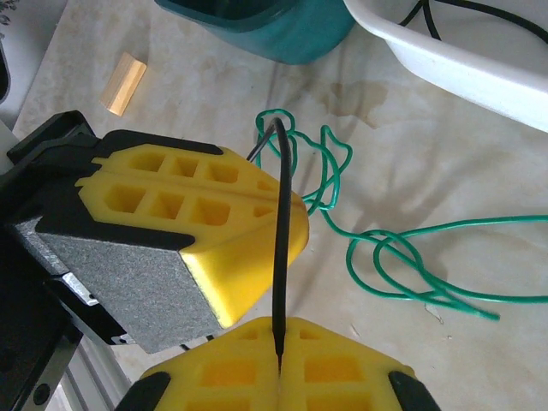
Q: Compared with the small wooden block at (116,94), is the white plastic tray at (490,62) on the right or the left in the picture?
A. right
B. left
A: A
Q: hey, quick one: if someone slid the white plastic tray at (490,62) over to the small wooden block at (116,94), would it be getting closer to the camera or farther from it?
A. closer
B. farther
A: B
